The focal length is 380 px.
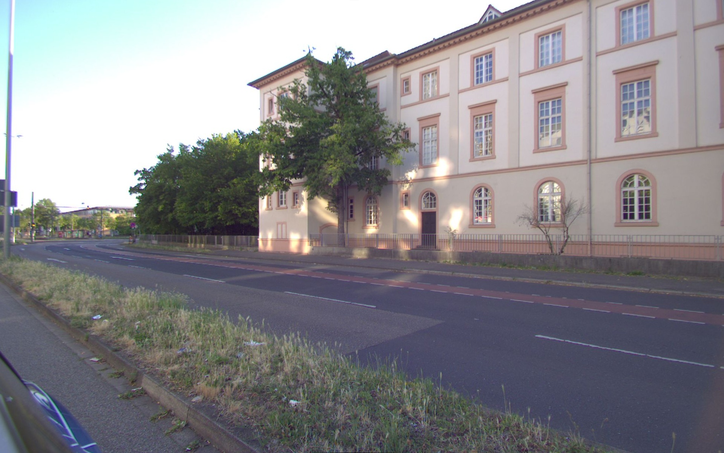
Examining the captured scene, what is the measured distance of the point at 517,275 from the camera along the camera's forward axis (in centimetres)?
1372

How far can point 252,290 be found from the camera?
32.9ft

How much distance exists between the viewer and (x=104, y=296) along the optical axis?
697 cm

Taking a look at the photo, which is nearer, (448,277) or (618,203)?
(448,277)

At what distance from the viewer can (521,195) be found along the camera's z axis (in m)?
19.9

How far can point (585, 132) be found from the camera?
17944 millimetres

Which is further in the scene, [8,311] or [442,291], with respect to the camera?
[442,291]

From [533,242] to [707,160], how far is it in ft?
24.2

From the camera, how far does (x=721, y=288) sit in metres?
10.4

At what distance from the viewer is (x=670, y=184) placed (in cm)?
1579

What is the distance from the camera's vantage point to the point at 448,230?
74.6 ft

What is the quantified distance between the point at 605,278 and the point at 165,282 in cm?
1427

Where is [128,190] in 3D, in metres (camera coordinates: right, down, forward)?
(-26.58, -3.93, 43.96)

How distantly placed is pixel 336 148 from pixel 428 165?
273 inches

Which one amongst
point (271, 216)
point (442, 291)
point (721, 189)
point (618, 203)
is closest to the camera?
point (442, 291)

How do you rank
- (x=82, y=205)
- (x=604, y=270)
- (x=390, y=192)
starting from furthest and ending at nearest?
1. (x=82, y=205)
2. (x=390, y=192)
3. (x=604, y=270)

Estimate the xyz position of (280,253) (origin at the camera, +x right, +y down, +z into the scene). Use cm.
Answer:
(-545, 194, 2710)

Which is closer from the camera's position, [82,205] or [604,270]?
[604,270]

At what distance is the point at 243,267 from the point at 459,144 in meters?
14.0

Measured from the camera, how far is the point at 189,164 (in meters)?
36.7

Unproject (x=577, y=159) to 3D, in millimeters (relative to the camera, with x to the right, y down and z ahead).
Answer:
(10677, -3103, 18197)

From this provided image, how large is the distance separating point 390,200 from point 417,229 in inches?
107

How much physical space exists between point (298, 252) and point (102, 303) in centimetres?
1930
